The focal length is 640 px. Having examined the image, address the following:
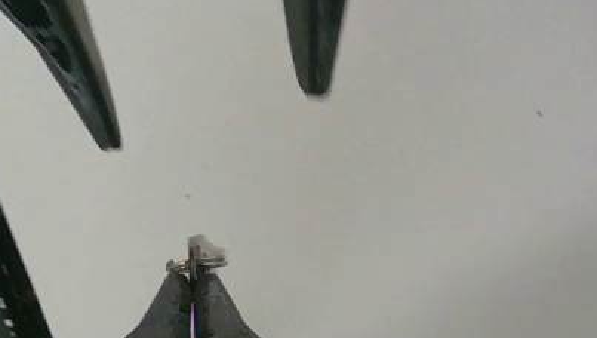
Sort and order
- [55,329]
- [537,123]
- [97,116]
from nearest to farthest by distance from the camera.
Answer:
1. [97,116]
2. [55,329]
3. [537,123]

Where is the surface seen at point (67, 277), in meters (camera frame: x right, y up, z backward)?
(-0.149, -0.070, -0.393)

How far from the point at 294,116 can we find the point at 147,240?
12.2 cm

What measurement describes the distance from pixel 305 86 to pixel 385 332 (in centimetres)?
27.7

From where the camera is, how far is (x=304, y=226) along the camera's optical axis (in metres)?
0.404

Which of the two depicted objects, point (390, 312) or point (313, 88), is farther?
point (390, 312)

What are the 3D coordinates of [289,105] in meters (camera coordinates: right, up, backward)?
(-0.007, 0.040, -0.414)

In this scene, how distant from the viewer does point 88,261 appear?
395 mm

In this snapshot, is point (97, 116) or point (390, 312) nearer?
point (97, 116)

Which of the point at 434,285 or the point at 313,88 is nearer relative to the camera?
the point at 313,88

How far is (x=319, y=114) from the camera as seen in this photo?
0.414 meters

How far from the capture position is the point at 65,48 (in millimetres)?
121

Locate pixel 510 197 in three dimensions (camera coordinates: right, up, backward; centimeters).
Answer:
(12.6, -1.8, -41.3)

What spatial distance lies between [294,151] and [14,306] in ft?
0.687

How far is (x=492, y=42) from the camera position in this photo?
42.5 cm

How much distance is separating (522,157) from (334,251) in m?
0.128

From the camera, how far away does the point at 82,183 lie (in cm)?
40.1

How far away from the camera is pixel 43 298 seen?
0.390m

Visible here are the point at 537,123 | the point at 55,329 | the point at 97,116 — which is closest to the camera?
the point at 97,116

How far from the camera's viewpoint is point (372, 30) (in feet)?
1.386

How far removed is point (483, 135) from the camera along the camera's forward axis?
1.368 ft

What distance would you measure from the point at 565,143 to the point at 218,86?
0.215 meters

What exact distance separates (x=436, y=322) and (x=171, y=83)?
8.79 inches
